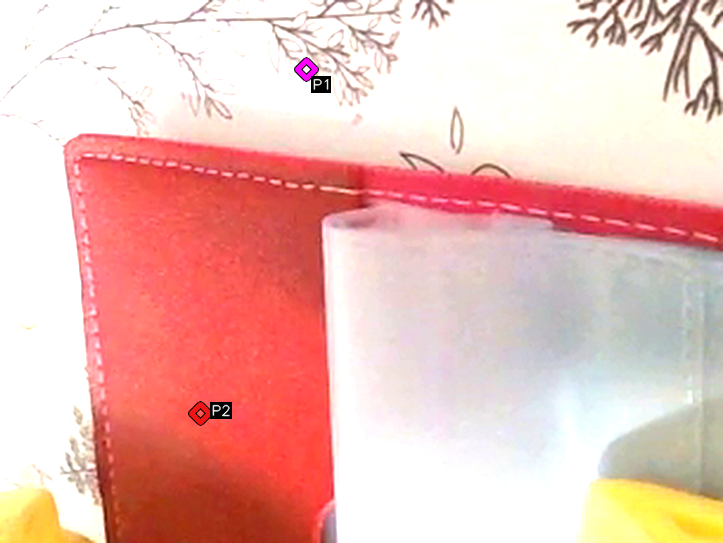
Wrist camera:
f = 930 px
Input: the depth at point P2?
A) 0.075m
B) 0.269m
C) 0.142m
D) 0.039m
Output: C
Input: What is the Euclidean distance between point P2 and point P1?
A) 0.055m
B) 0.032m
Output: A
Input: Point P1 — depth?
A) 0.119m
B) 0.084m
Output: A
